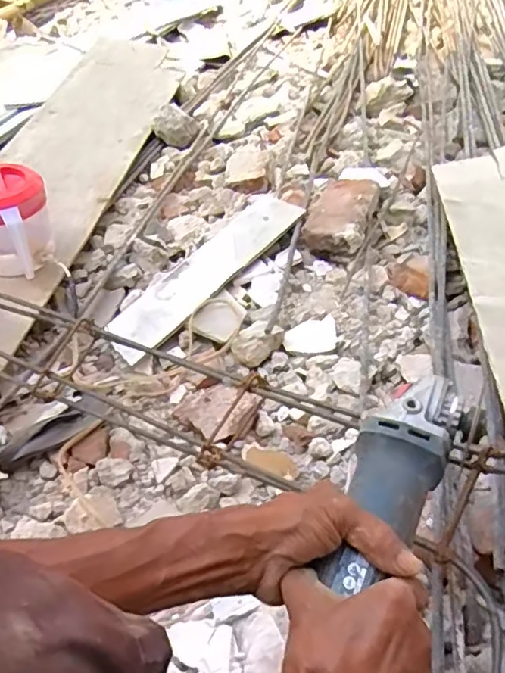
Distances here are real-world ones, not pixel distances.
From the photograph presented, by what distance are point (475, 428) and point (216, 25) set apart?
6.781 feet

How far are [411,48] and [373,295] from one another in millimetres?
1162

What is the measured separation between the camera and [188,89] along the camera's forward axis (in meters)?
1.575

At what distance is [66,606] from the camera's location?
242 millimetres

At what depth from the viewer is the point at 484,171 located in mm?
999

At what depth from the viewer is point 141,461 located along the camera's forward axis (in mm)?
755

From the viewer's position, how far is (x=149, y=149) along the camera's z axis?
1.300 meters

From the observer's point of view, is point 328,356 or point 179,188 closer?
point 328,356

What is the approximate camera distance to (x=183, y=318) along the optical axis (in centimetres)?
92.1

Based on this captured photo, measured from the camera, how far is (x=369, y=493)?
429 millimetres

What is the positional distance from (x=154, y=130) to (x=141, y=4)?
4.930ft

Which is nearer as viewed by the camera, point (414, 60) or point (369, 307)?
point (369, 307)

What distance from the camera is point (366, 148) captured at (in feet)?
4.241

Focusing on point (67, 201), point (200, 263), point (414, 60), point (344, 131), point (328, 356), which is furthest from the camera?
point (414, 60)

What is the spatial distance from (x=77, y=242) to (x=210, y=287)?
28.4 centimetres

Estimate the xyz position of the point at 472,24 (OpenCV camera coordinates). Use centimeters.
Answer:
(69.2, -98.1, 178.4)

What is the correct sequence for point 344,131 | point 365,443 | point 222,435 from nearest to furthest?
point 365,443
point 222,435
point 344,131

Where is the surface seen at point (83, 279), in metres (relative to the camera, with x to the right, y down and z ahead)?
(-0.301, -0.101, 1.008)

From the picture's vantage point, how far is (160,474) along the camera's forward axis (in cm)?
73.5

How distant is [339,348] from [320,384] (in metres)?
0.081

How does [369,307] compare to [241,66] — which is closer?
[369,307]

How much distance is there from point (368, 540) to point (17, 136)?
122.8cm

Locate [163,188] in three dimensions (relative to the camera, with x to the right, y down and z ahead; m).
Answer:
(-0.189, -0.314, 1.195)
